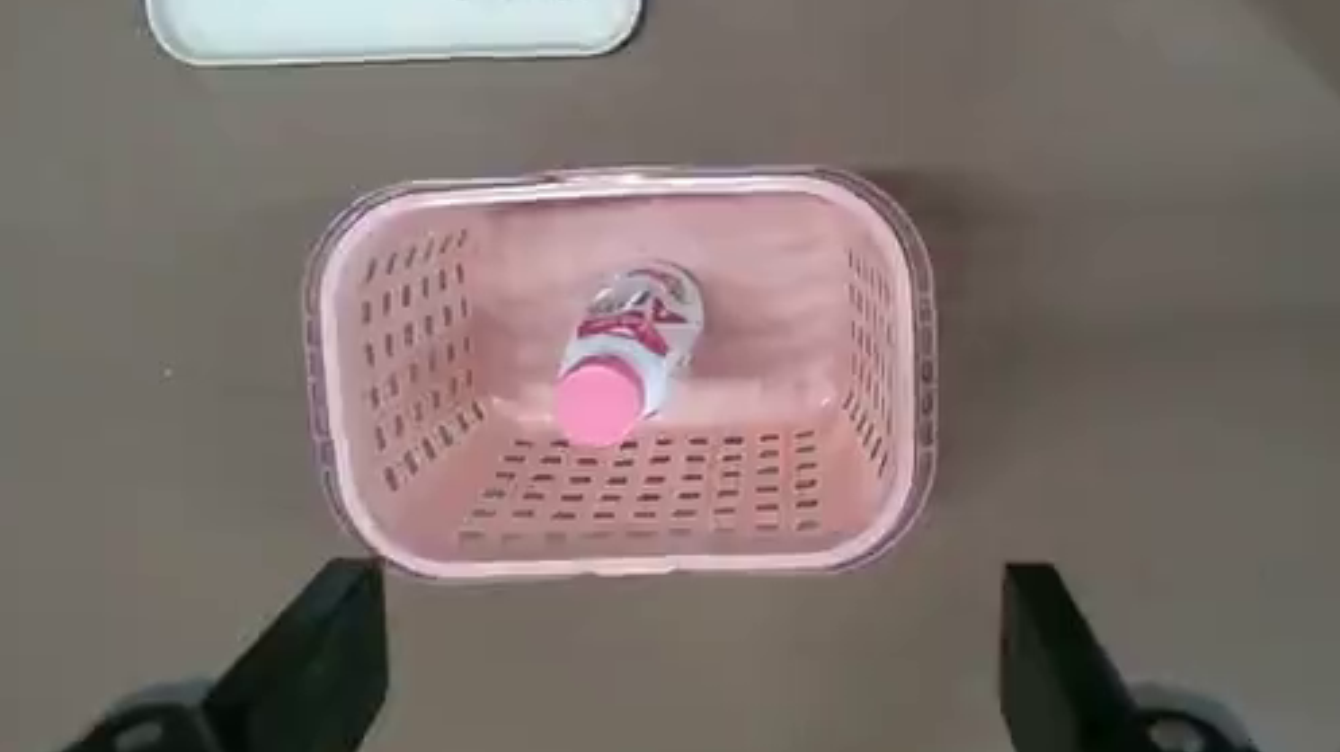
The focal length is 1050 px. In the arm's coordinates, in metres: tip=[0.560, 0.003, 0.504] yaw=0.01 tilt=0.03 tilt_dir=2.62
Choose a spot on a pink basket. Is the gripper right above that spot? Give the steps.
Pink basket: at (621, 508)
Going straight down, the gripper lands at: (774, 228)
Offset right in the picture ~ -0.082 m
Offset up in the picture ~ -0.143 m
Picture right, in the arm's axes = (cos(yaw), sin(yaw)) = (cos(0.01), sin(0.01)) = (1.000, 0.010)
Picture up, in the arm's axes = (-sin(yaw), cos(yaw)) = (-0.010, 1.000)
Move = offset right * picture right + offset up * picture up = -0.082 * (1.000, 0.010) + (-0.143) * (-0.010, 1.000) = (-0.081, -0.144) m
New position = tip + move = (0.560, 0.003) + (-0.081, -0.144) = (0.479, -0.141) m
Distance to move = sqrt((-0.081)**2 + (-0.144)**2) = 0.165 m
Lined up (within 0.02 m)? 0.165 >= 0.02, so no
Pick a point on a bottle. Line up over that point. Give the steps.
Bottle: at (624, 354)
Going straight down, the gripper lands at: (774, 228)
Offset right in the picture ~ -0.064 m
Offset up in the picture ~ -0.037 m
Picture right, in the arm's axes = (cos(yaw), sin(yaw)) = (cos(0.01), sin(0.01)) = (1.000, 0.010)
Picture up, in the arm's axes = (-sin(yaw), cos(yaw)) = (-0.010, 1.000)
Move = offset right * picture right + offset up * picture up = -0.064 * (1.000, 0.010) + (-0.037) * (-0.010, 1.000) = (-0.064, -0.038) m
New position = tip + move = (0.560, 0.003) + (-0.064, -0.038) = (0.496, -0.035) m
Distance to move = sqrt((-0.064)**2 + (-0.038)**2) = 0.074 m
Lined up before the move (within 0.02 m)? 0.074 >= 0.02, so no
